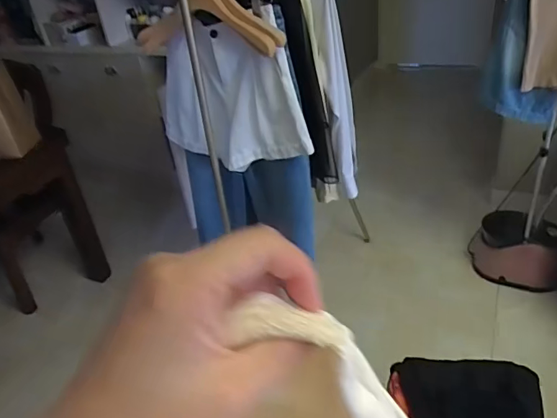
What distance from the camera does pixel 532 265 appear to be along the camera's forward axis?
1.802 meters

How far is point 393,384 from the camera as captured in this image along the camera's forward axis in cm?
105.4

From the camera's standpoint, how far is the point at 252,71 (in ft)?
3.878

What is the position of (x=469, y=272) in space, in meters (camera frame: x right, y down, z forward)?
(0.781, 0.257, 1.959)

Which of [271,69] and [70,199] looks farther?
[70,199]

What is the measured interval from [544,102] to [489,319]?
2.682ft

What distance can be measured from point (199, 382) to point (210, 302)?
28 millimetres

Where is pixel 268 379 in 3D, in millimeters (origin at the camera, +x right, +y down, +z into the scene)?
(-4, 65, 185)

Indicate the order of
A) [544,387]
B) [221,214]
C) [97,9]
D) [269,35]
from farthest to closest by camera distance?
[97,9] → [544,387] → [221,214] → [269,35]

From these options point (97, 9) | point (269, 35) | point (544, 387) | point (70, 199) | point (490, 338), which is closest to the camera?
point (269, 35)

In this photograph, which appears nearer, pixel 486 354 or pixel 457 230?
pixel 486 354

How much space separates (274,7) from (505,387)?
3.133 feet

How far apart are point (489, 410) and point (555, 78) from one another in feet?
3.099

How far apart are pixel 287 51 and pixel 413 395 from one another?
2.689ft

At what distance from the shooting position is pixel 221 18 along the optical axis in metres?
1.101

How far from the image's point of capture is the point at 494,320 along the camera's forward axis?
1.793 m

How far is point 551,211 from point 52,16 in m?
2.437

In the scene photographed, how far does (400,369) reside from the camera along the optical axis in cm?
107.6

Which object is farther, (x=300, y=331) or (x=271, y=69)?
(x=271, y=69)

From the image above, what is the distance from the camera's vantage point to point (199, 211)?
151.0 cm

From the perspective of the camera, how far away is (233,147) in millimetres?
1305

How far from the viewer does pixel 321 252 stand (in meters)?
2.501

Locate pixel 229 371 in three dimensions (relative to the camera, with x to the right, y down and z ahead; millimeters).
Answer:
(-18, 60, 176)
